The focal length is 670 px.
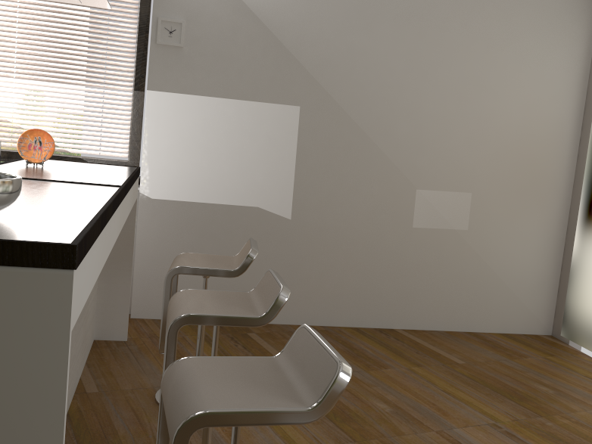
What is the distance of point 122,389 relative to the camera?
11.8 feet

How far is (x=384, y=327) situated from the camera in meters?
5.29

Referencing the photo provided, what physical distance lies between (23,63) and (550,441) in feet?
13.8

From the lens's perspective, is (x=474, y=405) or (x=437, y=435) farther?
(x=474, y=405)

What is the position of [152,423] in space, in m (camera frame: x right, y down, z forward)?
(-0.68, 0.96, 3.21)

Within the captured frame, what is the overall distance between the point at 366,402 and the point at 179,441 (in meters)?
2.28

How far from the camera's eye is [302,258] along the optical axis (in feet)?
16.7

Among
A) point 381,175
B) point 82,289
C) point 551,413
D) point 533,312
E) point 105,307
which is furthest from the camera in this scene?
point 533,312

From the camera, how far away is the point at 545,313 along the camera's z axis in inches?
218

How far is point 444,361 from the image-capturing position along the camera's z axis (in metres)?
4.59

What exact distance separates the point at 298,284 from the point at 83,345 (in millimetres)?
1824

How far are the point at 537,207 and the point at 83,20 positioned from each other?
3766 mm

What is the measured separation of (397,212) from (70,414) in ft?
9.42

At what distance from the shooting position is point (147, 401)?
3465mm

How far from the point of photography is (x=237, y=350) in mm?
4408

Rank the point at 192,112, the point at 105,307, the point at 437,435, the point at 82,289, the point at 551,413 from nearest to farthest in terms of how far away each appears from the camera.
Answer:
1. the point at 82,289
2. the point at 437,435
3. the point at 551,413
4. the point at 105,307
5. the point at 192,112

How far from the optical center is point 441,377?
13.9ft

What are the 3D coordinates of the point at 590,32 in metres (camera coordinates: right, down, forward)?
(2.35, -1.51, 5.27)

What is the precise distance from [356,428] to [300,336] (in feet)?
5.14

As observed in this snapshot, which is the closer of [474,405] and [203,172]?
[474,405]

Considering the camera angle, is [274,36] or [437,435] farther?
[274,36]

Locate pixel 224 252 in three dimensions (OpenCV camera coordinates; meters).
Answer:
(-0.53, 0.22, 4.98)

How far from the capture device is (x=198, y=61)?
4.76m
